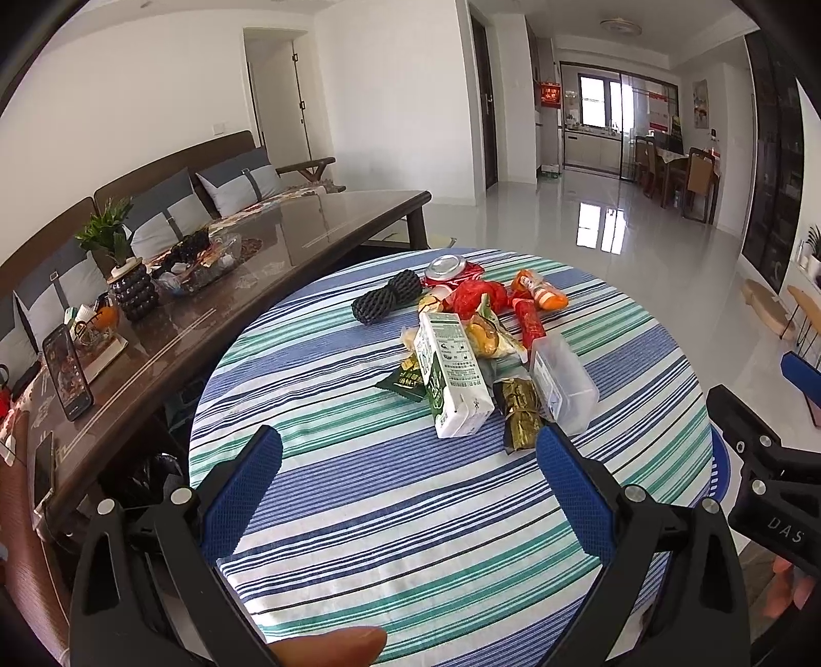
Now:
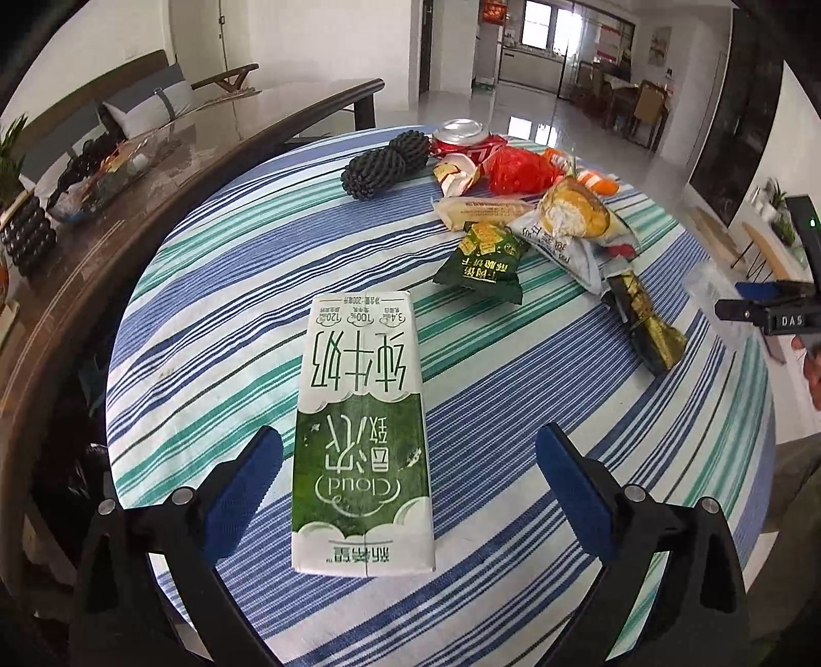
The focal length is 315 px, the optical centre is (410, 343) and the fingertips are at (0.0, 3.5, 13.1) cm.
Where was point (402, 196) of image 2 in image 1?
[392, 322]
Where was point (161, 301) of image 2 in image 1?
[237, 372]
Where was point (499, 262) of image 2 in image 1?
[420, 375]
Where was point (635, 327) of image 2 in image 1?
[506, 419]
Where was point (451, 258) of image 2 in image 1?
[396, 371]
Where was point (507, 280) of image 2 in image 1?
[422, 387]
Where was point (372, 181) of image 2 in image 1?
[368, 315]
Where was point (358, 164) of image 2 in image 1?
[360, 302]
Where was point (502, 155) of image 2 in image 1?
[460, 290]
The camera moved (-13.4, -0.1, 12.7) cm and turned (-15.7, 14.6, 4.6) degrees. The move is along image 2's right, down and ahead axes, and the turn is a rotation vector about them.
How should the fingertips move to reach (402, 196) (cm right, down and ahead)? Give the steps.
Match in image 1: (392, 322)
Lens distortion: small
With the camera's turn undone = (392, 322) rotated by (15.7, -14.6, -4.6) degrees = (299, 233)
Parallax in x = 299 - 402 = -103 px
Pixels from centre = 299 - 410 = -111 px
Depth = (focal length × move right - pixels from centre × move ahead) / parallax = (315 × (-13.4) - (-111) × 12.7) / (-103) = (-4221 - (-1409.7)) / (-103) = -2811.3 / (-103) = 27.3 cm
Right of the camera ≈ -0.7 cm
Down from the camera ≈ -13.9 cm
From the fingertips = (right, down, depth) - fingertips = (-0.7, -13.9, 27.3) - (0.0, 3.5, 13.1) = (-0.7, -17.4, 14.2) cm
Between the fingers? no
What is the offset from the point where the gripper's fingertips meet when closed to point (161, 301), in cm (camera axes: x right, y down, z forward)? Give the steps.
Match in image 1: (237, 372)
Lens distortion: too large to triangulate
Depth ≈ 19.4 cm
Right of the camera ≈ -20.0 cm
Down from the camera ≈ -3.4 cm
From the fingertips = (right, down, depth) - fingertips = (-20.0, -3.4, 19.4) - (0.0, 3.5, 13.1) = (-20.0, -6.9, 6.3) cm
Between the fingers? no
